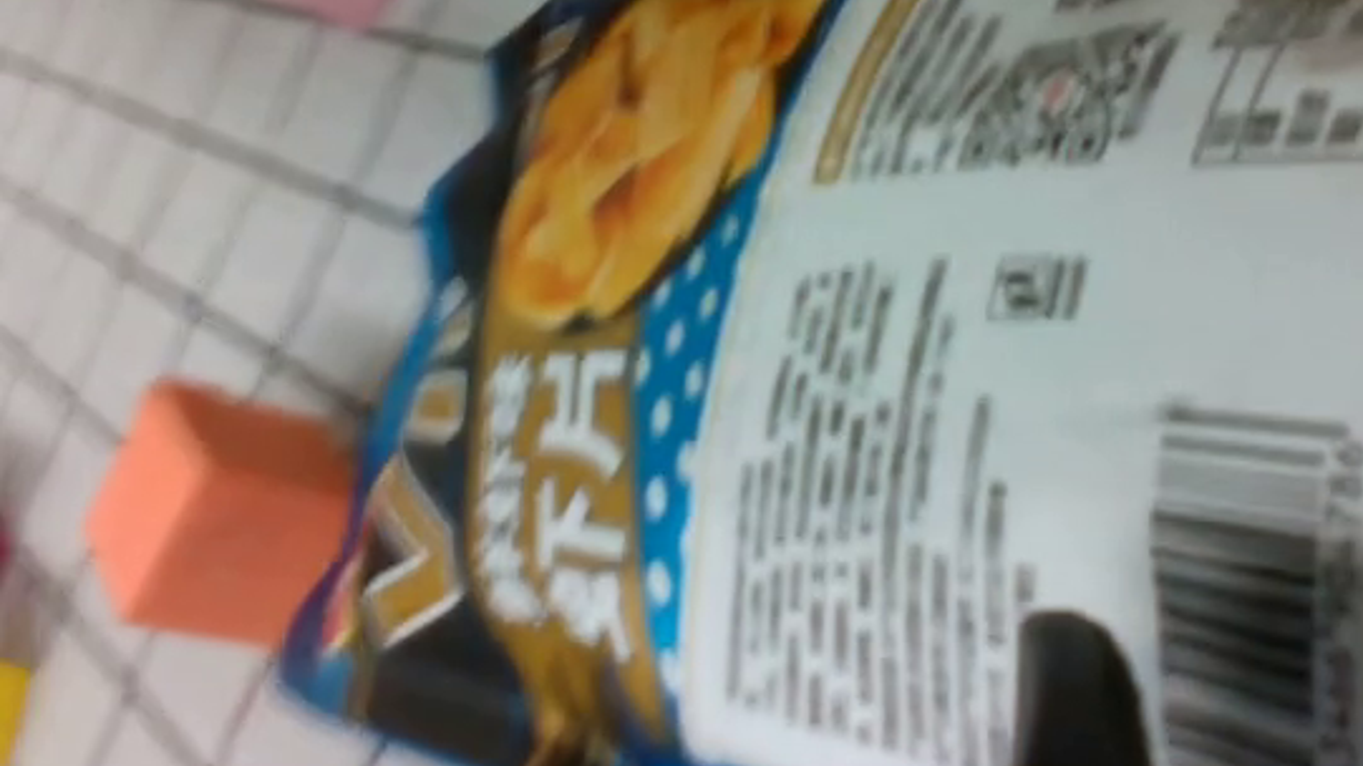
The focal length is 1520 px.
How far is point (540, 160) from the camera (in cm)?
24.0
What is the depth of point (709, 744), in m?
0.175
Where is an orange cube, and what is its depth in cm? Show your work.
Location: (215, 520)
Edge pixels: (183, 631), (250, 404)
Apparent size = sqrt((250 - 183)**2 + (631 - 404)**2) = 237 px
Physical size ~ 4.5 cm
Depth = focal length * physical size / apparent size = 1520 * 4.5 / 237 = 28.9 cm
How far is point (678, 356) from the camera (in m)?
0.187
